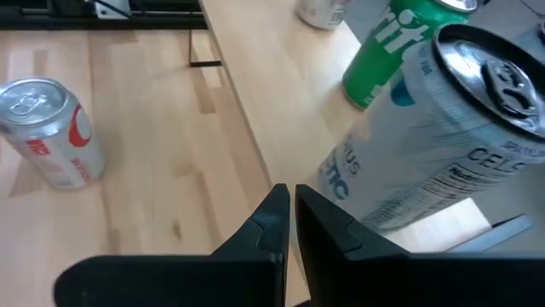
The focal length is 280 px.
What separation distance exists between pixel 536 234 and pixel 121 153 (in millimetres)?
2121

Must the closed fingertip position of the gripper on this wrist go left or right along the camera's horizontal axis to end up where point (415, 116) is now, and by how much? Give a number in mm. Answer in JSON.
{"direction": "right", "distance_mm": 43}

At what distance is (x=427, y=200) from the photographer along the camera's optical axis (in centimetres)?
12.4

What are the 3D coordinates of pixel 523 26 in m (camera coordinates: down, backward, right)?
(-1.378, -3.053, 2.815)

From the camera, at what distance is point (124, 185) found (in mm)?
335

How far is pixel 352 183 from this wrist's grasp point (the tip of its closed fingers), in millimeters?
45

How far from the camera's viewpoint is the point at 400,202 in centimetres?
13.0

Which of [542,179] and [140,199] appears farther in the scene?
[542,179]

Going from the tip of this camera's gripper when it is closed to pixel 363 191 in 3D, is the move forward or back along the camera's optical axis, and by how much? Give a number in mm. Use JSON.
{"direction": "forward", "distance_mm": 28}

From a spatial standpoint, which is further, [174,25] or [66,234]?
[174,25]

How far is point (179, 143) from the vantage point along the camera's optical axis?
1.264 ft

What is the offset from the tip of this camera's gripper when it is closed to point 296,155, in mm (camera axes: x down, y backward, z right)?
(-14, -136, 12)

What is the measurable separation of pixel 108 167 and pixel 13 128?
126 millimetres

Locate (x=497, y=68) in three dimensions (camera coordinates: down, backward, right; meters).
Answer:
(-0.029, -0.097, 0.081)

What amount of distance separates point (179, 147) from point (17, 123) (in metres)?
0.179

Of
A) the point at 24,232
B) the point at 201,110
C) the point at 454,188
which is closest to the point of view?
the point at 454,188

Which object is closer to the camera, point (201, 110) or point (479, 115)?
point (479, 115)

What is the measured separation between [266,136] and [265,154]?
20 millimetres

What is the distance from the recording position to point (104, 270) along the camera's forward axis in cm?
3.5

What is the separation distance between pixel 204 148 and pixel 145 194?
9.9 centimetres

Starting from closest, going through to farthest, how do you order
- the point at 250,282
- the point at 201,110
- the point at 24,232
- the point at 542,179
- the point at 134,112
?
1. the point at 250,282
2. the point at 24,232
3. the point at 134,112
4. the point at 201,110
5. the point at 542,179

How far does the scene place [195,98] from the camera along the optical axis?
17.11 inches

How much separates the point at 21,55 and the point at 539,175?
262.4 centimetres

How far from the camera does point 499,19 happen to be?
9.890 feet

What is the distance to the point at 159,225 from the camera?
32.2 cm

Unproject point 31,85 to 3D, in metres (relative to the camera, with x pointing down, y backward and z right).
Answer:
(-0.057, -0.241, -0.211)

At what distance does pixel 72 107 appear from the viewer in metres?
0.247
